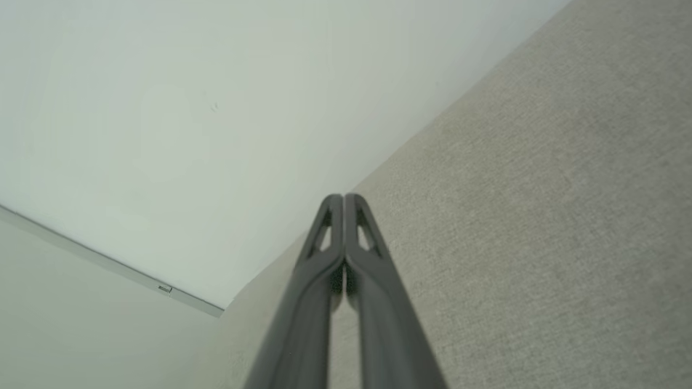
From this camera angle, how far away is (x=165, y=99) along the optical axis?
681mm

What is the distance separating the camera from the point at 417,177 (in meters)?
0.394

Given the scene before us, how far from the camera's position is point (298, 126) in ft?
2.259

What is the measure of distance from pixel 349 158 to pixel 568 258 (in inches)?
21.41

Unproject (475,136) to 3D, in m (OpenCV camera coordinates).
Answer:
(0.126, -0.057, 0.347)

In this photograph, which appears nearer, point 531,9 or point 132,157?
point 531,9

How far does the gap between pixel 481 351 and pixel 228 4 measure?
1.973 feet

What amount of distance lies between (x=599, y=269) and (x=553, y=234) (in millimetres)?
35

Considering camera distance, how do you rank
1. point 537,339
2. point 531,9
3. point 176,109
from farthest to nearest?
point 176,109
point 531,9
point 537,339

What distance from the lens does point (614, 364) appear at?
16.4 centimetres

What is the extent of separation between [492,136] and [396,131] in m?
0.363

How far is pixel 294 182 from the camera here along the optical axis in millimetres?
776

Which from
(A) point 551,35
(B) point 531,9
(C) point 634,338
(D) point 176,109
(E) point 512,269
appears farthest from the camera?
(D) point 176,109

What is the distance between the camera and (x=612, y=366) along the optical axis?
0.539ft

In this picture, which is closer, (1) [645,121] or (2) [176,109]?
(1) [645,121]

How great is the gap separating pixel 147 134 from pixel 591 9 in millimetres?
773

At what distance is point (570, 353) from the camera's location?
180 mm

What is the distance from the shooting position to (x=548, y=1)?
0.522 meters

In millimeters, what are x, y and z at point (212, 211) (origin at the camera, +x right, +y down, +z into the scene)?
(-324, 40, 856)

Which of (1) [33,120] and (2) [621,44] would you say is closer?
(2) [621,44]

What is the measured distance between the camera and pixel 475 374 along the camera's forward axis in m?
0.213

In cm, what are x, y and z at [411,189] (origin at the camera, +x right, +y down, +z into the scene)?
(7.1, -0.6, 38.9)

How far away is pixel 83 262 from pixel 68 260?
38 millimetres
